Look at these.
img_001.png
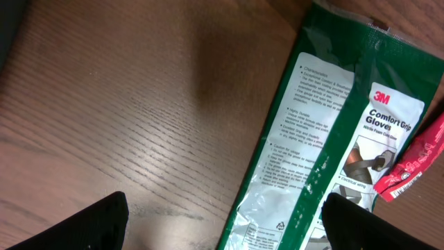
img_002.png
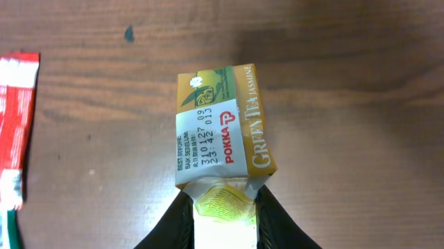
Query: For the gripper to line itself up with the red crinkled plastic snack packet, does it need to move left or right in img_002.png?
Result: left
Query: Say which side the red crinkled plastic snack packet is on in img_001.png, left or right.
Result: right
